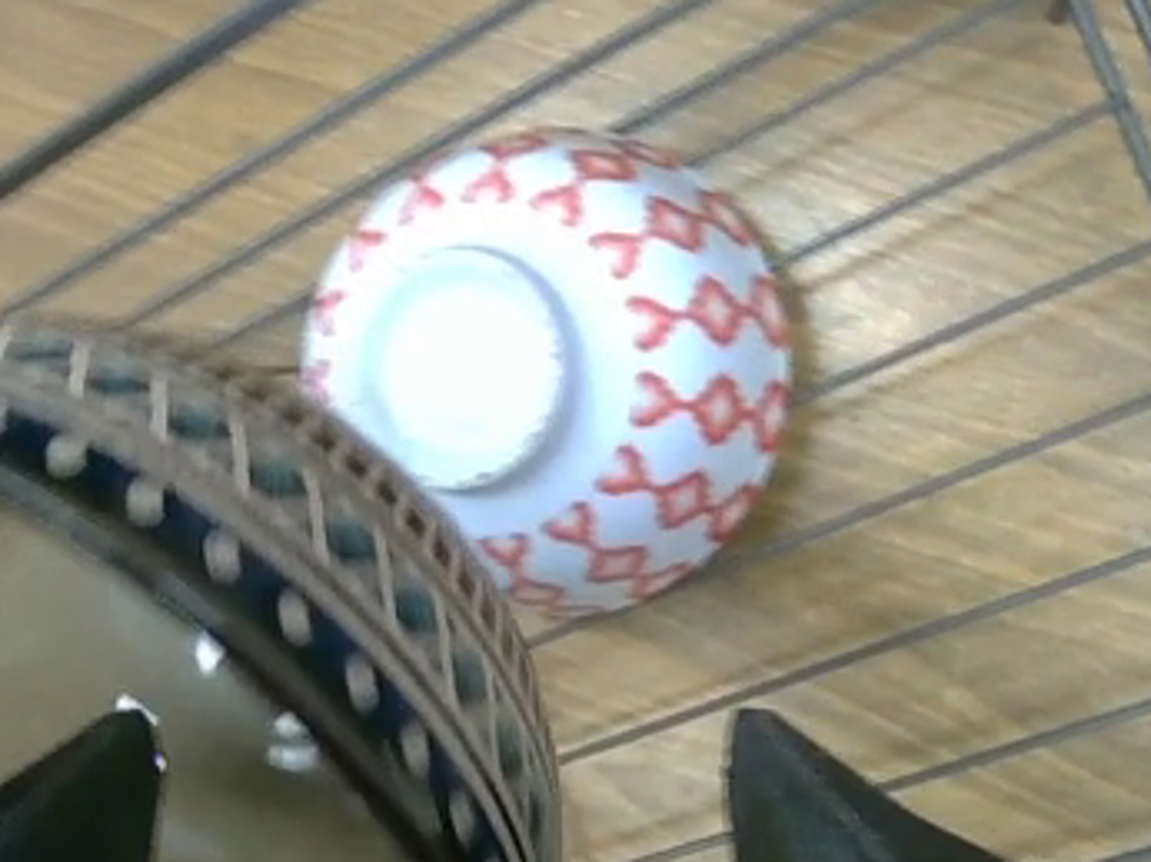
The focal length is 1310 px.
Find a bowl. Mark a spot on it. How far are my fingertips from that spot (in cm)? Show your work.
Where the fingertips would meet: at (438, 746), depth ≈ 14.9 cm
Bowl: at (543, 324), depth ≈ 26.3 cm
Ahead = object depth − fingertip depth = 26.3 − 14.9 = 11.4 cm
Right of the fingertips ≈ 1.7 cm
Down from the fingertips ≈ -6.9 cm
Straight-line distance = √(ahead² + right² + down²) = √(11.4² + 1.7² + (-6.9)²) = 13.4 cm
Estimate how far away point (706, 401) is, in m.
0.273
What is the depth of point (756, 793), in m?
0.135
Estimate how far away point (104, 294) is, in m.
0.395
